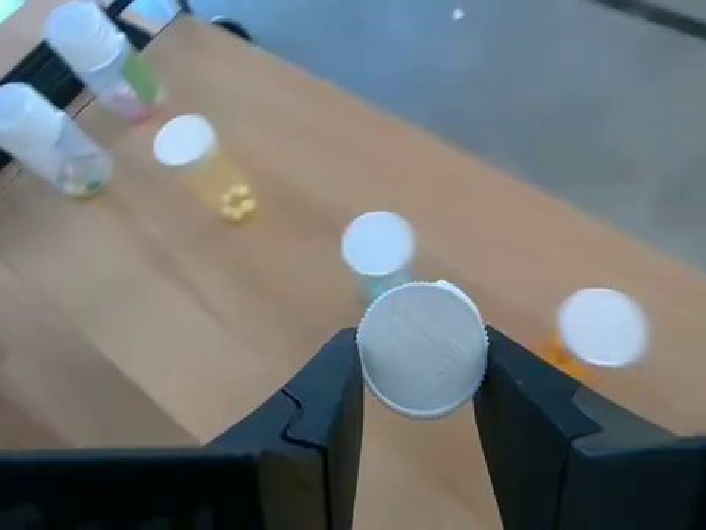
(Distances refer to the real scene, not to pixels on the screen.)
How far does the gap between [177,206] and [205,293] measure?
0.190ft

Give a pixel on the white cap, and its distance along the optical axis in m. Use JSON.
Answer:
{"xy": [422, 349], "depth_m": 0.091}

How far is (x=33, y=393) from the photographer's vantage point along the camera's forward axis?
1.337ft

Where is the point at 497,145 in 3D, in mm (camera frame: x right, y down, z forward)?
(364, -301, 1175)

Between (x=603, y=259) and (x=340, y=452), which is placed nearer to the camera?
(x=340, y=452)

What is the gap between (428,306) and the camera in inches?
3.70

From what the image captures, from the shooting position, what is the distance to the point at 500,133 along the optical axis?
1187mm

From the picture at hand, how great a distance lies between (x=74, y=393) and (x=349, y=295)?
0.974 ft

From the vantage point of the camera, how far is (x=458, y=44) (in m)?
1.322

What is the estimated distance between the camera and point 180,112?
0.981ft

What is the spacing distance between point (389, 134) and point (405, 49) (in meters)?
1.216

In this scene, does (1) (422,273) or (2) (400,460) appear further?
(1) (422,273)

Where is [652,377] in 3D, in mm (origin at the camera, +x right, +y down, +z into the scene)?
(128, 48, 197)

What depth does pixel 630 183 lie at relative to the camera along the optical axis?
3.529ft

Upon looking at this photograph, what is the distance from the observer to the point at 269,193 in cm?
26.6

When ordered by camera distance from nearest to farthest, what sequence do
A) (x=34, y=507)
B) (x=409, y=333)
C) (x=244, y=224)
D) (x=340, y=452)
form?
(x=34, y=507) → (x=340, y=452) → (x=409, y=333) → (x=244, y=224)

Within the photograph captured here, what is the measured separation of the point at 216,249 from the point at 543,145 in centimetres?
108.6

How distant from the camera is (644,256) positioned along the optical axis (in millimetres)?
215
